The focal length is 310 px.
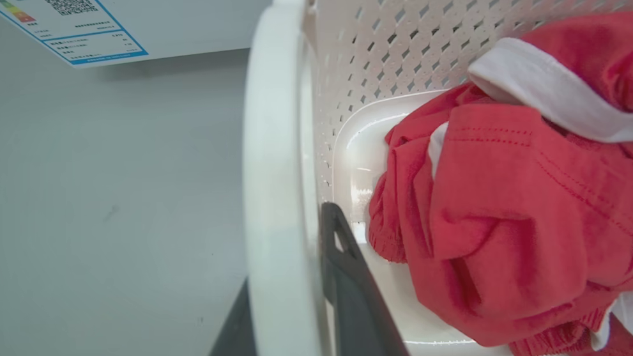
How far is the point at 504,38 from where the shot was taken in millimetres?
174

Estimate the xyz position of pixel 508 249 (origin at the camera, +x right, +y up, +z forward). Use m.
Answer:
(0.080, -0.030, 0.128)

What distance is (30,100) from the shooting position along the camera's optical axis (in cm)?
25.5

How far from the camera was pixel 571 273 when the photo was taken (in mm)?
120

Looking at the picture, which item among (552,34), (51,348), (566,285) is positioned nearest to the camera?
(566,285)

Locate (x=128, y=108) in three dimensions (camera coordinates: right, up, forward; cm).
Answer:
(-15.6, 5.8, 25.7)

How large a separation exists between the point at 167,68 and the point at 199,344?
8.79 inches

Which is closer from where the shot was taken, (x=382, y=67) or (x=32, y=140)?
(x=382, y=67)

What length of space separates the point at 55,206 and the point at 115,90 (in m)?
0.106

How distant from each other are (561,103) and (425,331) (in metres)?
0.147

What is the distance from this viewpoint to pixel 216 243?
23.7cm

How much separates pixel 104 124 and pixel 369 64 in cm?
21.8

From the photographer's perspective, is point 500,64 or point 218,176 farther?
point 218,176

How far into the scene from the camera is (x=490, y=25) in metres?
0.174

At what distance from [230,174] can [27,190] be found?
0.551 ft

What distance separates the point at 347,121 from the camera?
20.5 centimetres

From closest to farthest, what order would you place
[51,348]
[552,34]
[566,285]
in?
1. [566,285]
2. [552,34]
3. [51,348]

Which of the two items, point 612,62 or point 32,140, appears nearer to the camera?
point 612,62

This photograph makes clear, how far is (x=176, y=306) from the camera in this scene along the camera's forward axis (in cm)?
22.4

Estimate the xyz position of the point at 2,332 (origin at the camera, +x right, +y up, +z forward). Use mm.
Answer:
(-242, -118, 213)

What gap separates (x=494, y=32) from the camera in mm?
177

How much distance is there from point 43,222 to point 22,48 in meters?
0.157

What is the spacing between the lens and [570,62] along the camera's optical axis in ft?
0.482
